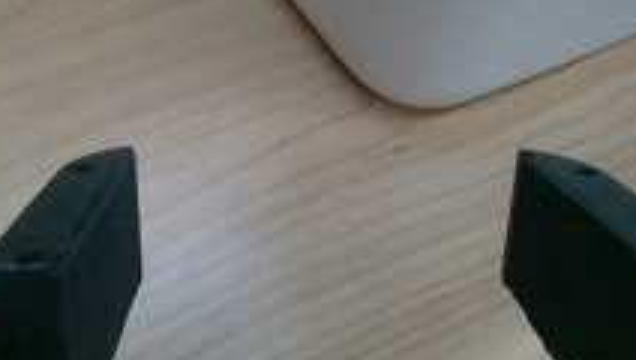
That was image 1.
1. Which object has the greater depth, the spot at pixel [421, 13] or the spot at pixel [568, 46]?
The spot at pixel [568, 46], it's more distant.
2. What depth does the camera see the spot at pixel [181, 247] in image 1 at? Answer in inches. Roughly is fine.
Roughly 8 inches from the viewpoint.
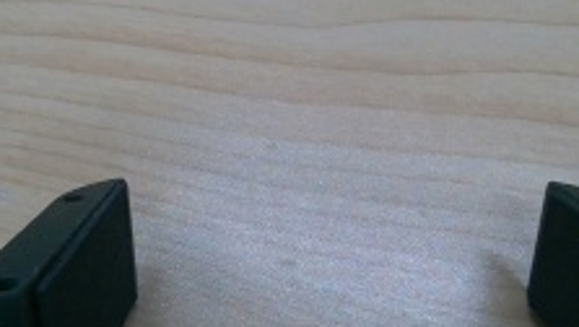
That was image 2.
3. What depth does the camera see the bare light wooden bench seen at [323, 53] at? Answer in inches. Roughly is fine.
I'd say 5 inches.
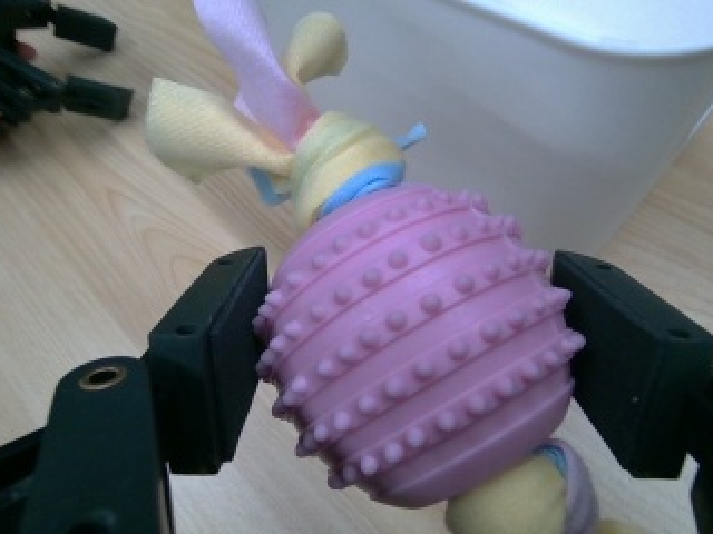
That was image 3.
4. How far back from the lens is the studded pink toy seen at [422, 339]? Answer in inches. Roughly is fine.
Roughly 3 inches.
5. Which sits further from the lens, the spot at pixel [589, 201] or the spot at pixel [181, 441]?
The spot at pixel [589, 201] is more distant.
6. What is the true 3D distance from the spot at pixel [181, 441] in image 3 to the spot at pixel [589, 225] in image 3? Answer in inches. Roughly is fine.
I get 8 inches.
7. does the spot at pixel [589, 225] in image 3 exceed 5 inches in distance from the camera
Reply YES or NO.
YES
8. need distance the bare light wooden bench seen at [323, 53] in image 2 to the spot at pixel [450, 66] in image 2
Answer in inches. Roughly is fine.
Around 1 inch.
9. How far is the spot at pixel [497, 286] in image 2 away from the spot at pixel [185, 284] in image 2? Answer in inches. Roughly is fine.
It's about 2 inches.
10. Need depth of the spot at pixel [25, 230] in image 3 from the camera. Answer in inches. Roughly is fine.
That's 12 inches.
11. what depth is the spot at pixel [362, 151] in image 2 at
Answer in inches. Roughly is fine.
It's roughly 5 inches from the lens.
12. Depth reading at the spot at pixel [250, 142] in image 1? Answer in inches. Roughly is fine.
It's roughly 9 inches from the lens.
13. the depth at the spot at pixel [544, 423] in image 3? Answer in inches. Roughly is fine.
Its depth is about 3 inches.
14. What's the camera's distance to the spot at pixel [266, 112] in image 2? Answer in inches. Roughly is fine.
It's roughly 5 inches from the lens.
